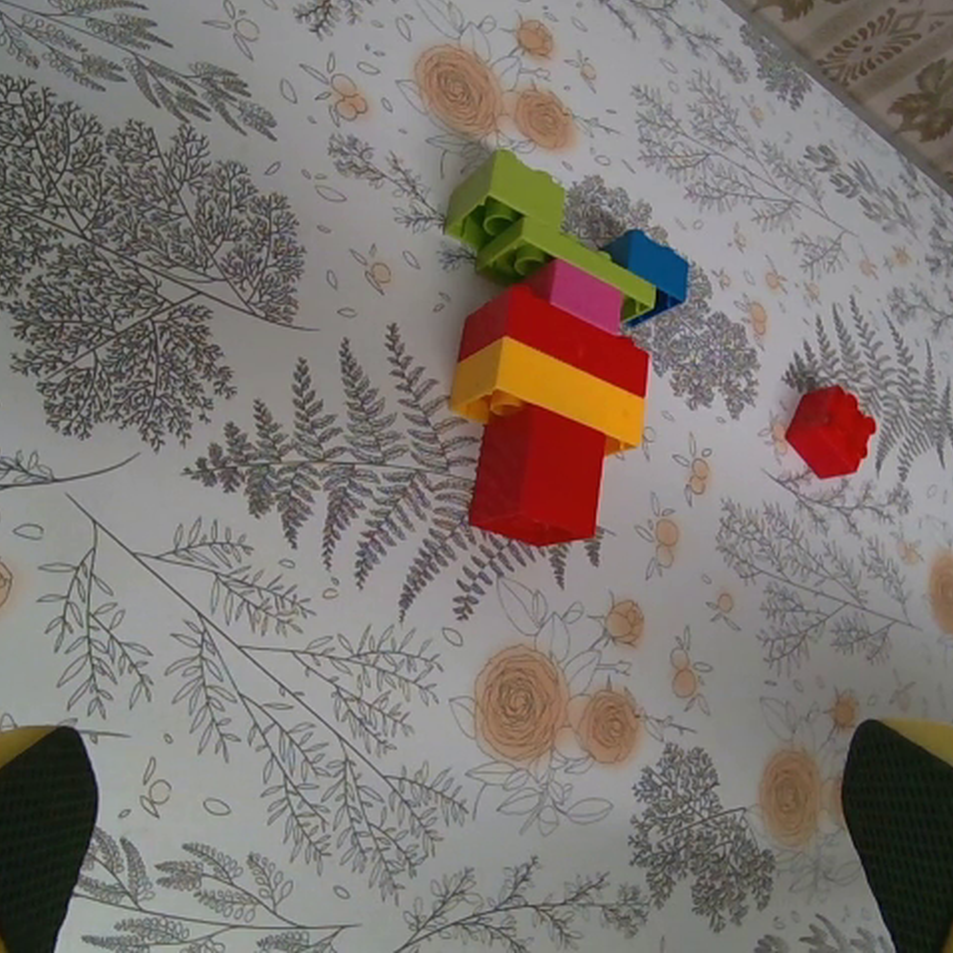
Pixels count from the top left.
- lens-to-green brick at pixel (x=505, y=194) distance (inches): 10.7
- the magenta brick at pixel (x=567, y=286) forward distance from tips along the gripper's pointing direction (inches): 8.2
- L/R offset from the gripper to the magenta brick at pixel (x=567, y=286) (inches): right by 1.5
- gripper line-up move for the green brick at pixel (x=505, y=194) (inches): right by 0.6; up by 1.7
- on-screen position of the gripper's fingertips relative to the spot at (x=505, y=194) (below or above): below
